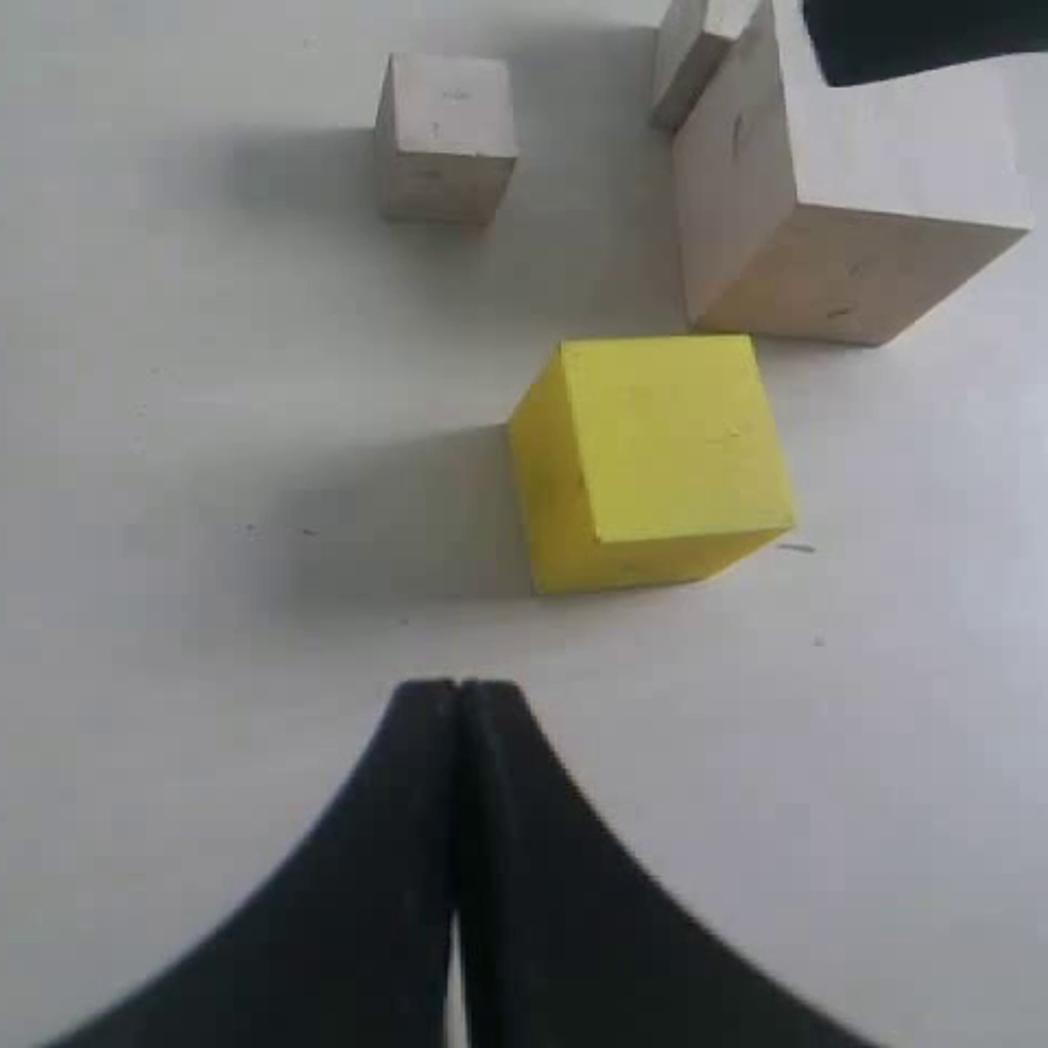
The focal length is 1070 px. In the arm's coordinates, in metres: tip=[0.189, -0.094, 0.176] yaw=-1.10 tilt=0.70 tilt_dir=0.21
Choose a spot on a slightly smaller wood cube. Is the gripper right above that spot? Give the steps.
Slightly smaller wood cube: at (444, 136)
Going straight down, the gripper lands at: (313, 798)
Offset right in the image ≈ 0.031 m
Offset up in the image ≈ 0.202 m
Image right, in the arm's axes = (cos(yaw), sin(yaw)) = (cos(-1.10), sin(-1.10)) = (0.454, -0.891)
Image up, in the arm's axes = (-sin(yaw), cos(yaw)) = (0.891, 0.454)
Move = offset right × image right + offset up × image up = 0.031 × (0.454, -0.891) + 0.202 × (0.891, 0.454) = (0.194, 0.064) m
Target = tip + move = (0.189, -0.094) + (0.194, 0.064) = (0.383, -0.030) m
Distance to move = √(0.194² + 0.064²) = 0.204 m
Lined up (within 0.02 m)? 0.204 ≥ 0.02, so no
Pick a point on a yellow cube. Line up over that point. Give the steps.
Yellow cube: at (642, 437)
Going straight down, the gripper lands at: (313, 798)
Offset right in the image ≈ 0.081 m
Offset up in the image ≈ 0.093 m
Image right, in the arm's axes = (cos(yaw), sin(yaw)) = (cos(-1.10), sin(-1.10)) = (0.454, -0.891)
Image up, in the arm's axes = (-sin(yaw), cos(yaw)) = (0.891, 0.454)
Move = offset right × image right + offset up × image up = 0.081 × (0.454, -0.891) + 0.093 × (0.891, 0.454) = (0.120, -0.030) m
Target = tip + move = (0.189, -0.094) + (0.120, -0.030) = (0.309, -0.124) m
Distance to move = √(0.120² + (-0.030)²) = 0.124 m
Lined up before the move (within 0.02 m)? 0.124 ≥ 0.02, so no
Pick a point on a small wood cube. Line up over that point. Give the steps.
Small wood cube: at (837, 206)
Going straight down, the gripper lands at: (313, 798)
Offset right in the image ≈ 0.140 m
Offset up in the image ≈ 0.165 m
Image right, in the arm's axes = (cos(yaw), sin(yaw)) = (cos(-1.10), sin(-1.10)) = (0.454, -0.891)
Image up, in the arm's axes = (-sin(yaw), cos(yaw)) = (0.891, 0.454)
Move = offset right × image right + offset up × image up = 0.140 × (0.454, -0.891) + 0.165 × (0.891, 0.454) = (0.211, -0.050) m
Target = tip + move = (0.189, -0.094) + (0.211, -0.050) = (0.400, -0.144) m
Distance to move = √(0.211² + (-0.050)²) = 0.217 m
Lined up before the move (within 0.02 m)? 0.217 ≥ 0.02, so no
